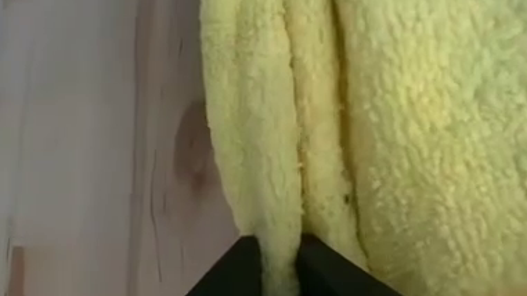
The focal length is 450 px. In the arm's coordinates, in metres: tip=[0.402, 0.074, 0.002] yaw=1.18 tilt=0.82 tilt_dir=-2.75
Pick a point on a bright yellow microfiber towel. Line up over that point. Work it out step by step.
Bright yellow microfiber towel: pixel (440, 60)
Spot straight below the gripper: (283, 254)
Offset right in the picture: about 0.038 m
Offset up in the picture: about 0.042 m
Picture right, in the arm's axes = (cos(yaw), sin(yaw)) = (cos(1.18), sin(1.18)) = (0.381, 0.925)
Picture up, in the arm's axes = (-sin(yaw), cos(yaw)) = (-0.925, 0.381)
Move = offset right * picture right + offset up * picture up = 0.038 * (0.381, 0.925) + 0.042 * (-0.925, 0.381) = (-0.024, 0.051) m
Target = tip + move = (0.402, 0.074) + (-0.024, 0.051) = (0.378, 0.125) m
Distance to move = sqrt((-0.024)^2 + 0.051^2) = 0.056 m
Lined up to begin with (within 0.02 m)? 0.056 >= 0.02, so no
